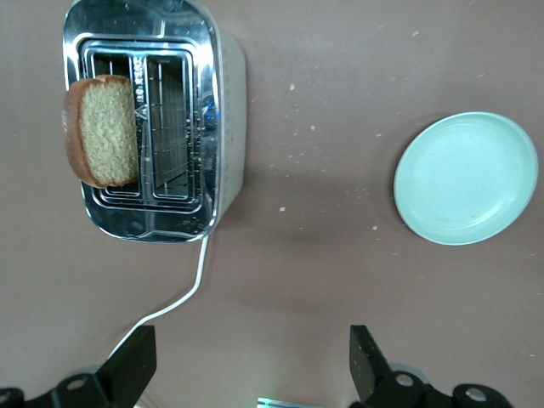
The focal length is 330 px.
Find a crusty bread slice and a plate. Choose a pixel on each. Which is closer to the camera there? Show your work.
Crusty bread slice: at (99, 123), depth: about 30.1 cm
Plate: at (467, 173), depth: about 49.1 cm
Compare the depths: 30.1 < 49.1
Answer: crusty bread slice
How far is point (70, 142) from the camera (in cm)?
28.4
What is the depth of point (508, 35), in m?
0.44
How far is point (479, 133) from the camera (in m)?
0.47
